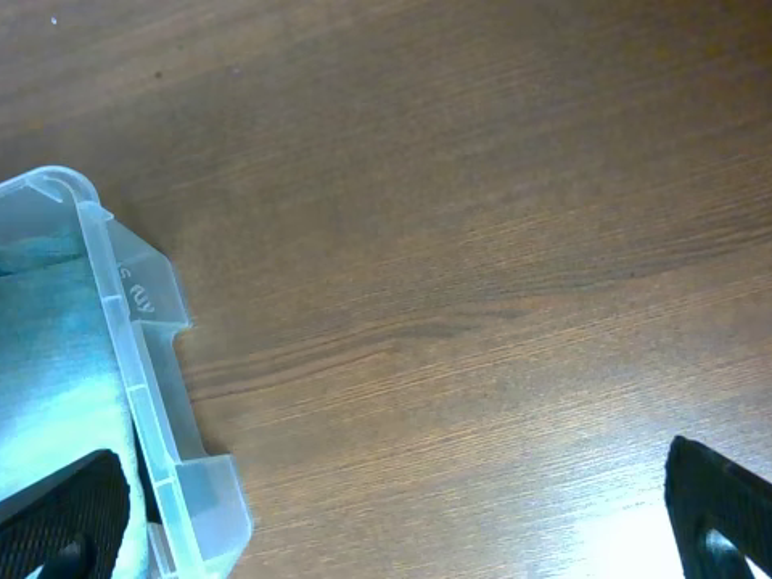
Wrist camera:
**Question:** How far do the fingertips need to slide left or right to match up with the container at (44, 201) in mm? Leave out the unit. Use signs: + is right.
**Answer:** -202

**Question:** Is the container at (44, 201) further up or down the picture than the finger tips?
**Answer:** Up.

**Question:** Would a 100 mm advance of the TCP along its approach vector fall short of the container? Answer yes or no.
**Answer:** Yes.

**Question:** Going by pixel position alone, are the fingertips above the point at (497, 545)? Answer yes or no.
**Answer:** Yes.

